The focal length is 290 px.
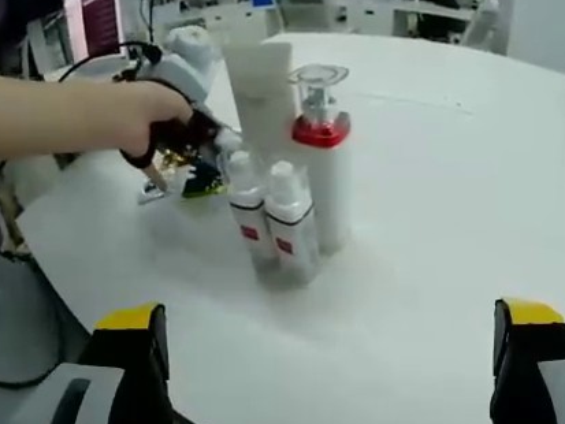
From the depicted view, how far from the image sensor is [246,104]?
220 millimetres

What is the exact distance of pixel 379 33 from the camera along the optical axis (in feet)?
6.29

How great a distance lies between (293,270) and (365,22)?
2.36 meters

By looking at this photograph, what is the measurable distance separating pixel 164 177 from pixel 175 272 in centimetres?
18.3

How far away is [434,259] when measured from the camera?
25.2 centimetres

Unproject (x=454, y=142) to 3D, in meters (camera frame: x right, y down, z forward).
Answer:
(0.260, -0.102, 0.375)

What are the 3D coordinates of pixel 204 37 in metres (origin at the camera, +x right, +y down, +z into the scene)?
(-0.087, -0.174, 0.252)

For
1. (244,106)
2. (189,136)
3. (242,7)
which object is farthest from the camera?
(242,7)

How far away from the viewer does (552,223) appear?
237 millimetres

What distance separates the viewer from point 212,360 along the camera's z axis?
0.22 m

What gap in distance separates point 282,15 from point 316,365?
2.22 m

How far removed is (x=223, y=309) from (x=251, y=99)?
18.4cm

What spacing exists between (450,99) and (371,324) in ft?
1.61

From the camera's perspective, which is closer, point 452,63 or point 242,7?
point 452,63

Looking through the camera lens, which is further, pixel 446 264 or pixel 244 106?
pixel 446 264

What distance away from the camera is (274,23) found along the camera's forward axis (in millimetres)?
2185

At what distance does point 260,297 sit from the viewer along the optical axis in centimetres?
25.8

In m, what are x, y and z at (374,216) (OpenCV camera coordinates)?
(0.099, 0.006, 0.304)

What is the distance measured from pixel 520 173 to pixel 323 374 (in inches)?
14.53

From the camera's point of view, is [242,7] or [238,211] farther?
[242,7]

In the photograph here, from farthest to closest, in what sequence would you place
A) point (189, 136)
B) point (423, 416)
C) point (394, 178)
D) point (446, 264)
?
point (394, 178) > point (189, 136) > point (446, 264) > point (423, 416)

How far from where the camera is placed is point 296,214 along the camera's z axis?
20.1 cm

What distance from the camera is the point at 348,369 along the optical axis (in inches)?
7.78
